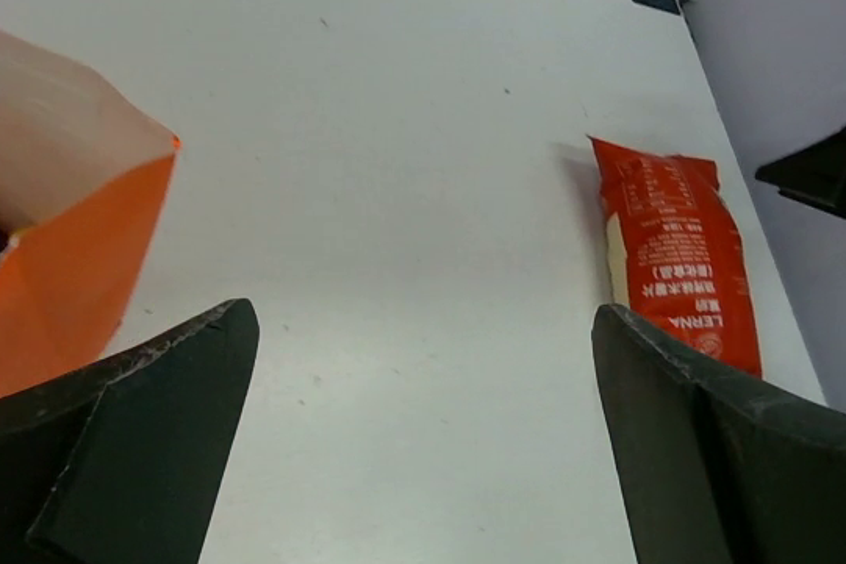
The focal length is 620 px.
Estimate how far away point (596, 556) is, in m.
0.522
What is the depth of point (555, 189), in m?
0.650
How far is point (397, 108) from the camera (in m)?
0.581
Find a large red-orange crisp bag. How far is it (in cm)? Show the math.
Position in the image: (676, 252)
Endpoints: (611, 267), (742, 247)
Span in the image = √((742 − 611)² + (267 − 247)²) = 133 px
Physical span ≈ 13.5 cm
Distance = focal length × physical span ÷ span in the image = 620 × 13.5 ÷ 133 = 62.9 cm
